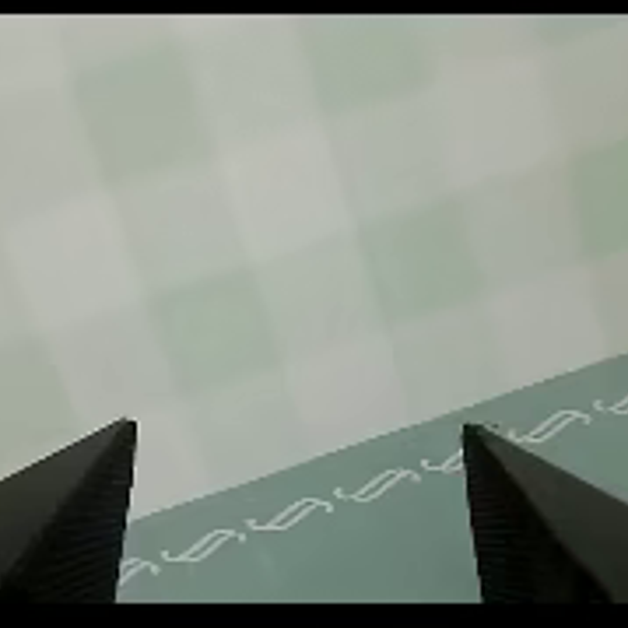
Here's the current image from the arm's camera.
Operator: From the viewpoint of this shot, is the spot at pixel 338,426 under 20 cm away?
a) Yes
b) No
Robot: b
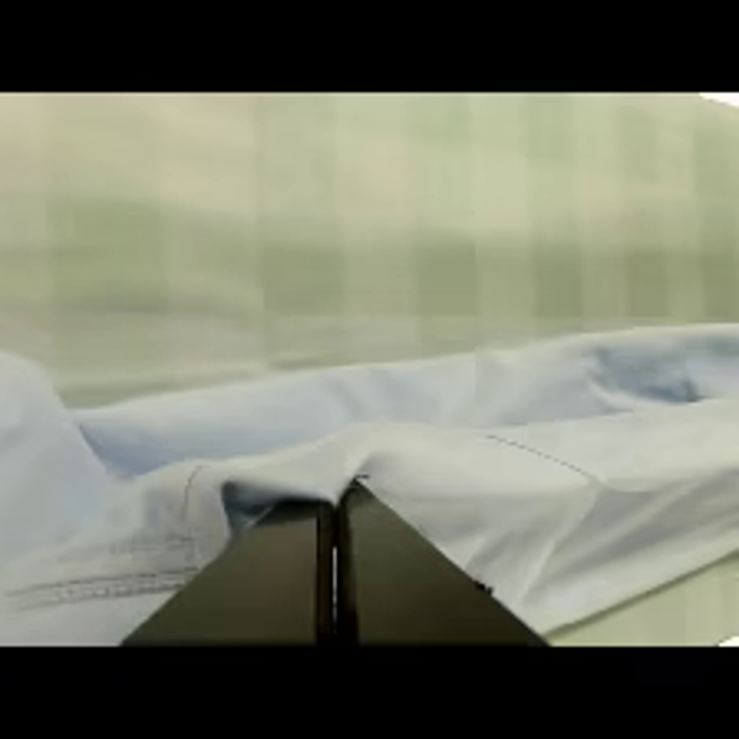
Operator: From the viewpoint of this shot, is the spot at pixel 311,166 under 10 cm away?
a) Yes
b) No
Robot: b
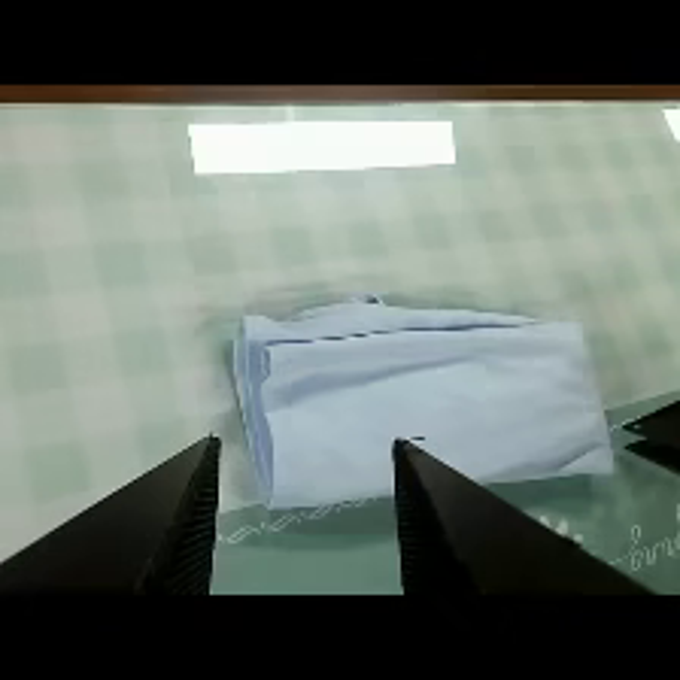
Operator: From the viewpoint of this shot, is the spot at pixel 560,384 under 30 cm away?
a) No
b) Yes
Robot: a
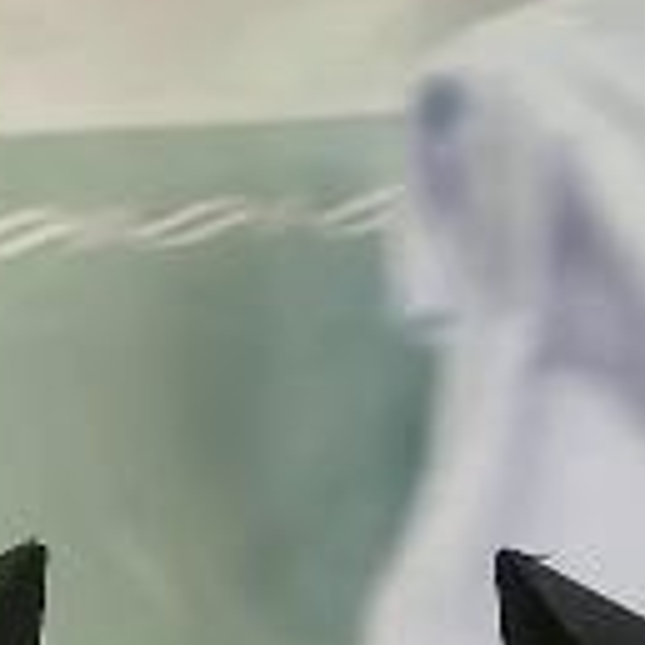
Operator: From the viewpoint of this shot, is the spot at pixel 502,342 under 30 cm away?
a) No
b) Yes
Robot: b
